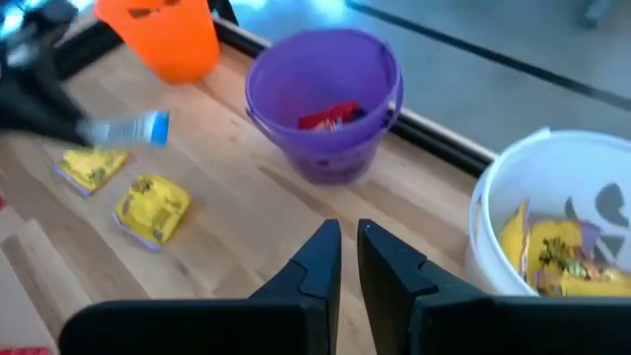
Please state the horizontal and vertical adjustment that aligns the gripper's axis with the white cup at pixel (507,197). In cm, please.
14.7 centimetres to the right, then 5.5 centimetres down.
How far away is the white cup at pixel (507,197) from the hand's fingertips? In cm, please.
21.8 centimetres.
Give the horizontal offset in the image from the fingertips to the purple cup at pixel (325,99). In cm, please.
0.6 centimetres to the left.
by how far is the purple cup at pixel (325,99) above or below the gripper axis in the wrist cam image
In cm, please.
0.7 centimetres up.
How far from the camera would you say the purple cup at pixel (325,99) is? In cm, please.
40.0 centimetres.
